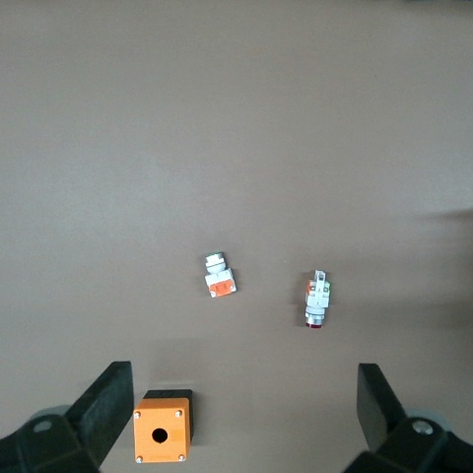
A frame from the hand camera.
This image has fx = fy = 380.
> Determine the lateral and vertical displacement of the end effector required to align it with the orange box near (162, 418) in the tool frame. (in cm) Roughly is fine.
14 cm left, 22 cm down.
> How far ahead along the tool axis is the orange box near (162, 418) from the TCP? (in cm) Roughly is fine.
35 cm.
